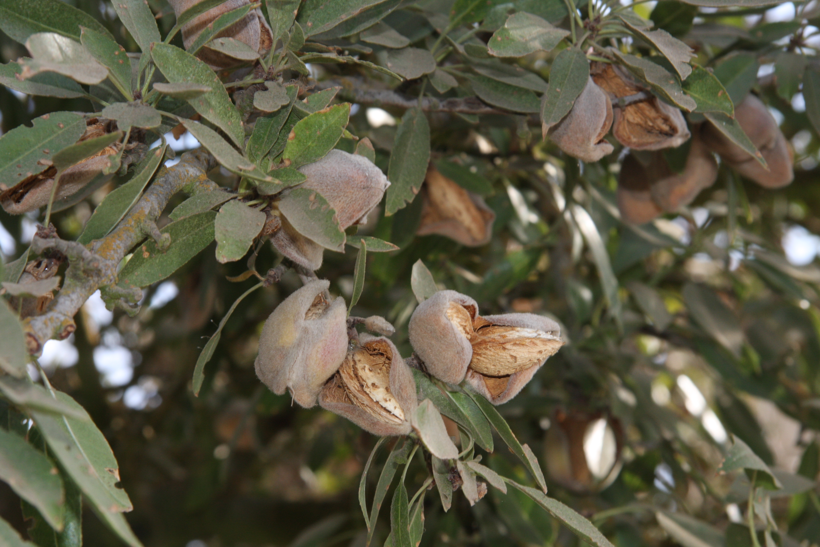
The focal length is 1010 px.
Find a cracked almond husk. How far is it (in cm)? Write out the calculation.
Location: (302, 342)
Opposite edges: (279, 394), (325, 280)
Span in the image = sqrt((325 - 279)^2 + (394 - 280)^2) = 123 px
Real span ≈ 4.0 cm
Distance = focal length * real span / span in the image = 1010 * 4.0 / 123 = 32.8 cm
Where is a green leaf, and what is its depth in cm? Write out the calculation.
Location: (84, 457)
Opposite edges: (56, 393), (121, 511)
Span in the image = sqrt((121 - 56)^2 + (511 - 393)^2) = 135 px
Real span ≈ 4.0 cm
Distance = focal length * real span / span in the image = 1010 * 4.0 / 135 = 29.9 cm
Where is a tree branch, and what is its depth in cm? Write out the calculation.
Location: (112, 247)
Opposite edges: (27, 345), (206, 152)
Span in the image = sqrt((206 - 27)^2 + (345 - 152)^2) = 263 px
Real span ≈ 8.4 cm
Distance = focal length * real span / span in the image = 1010 * 8.4 / 263 = 32.3 cm
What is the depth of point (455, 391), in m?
0.360
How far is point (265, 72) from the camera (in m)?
0.368
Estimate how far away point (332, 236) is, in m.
0.327
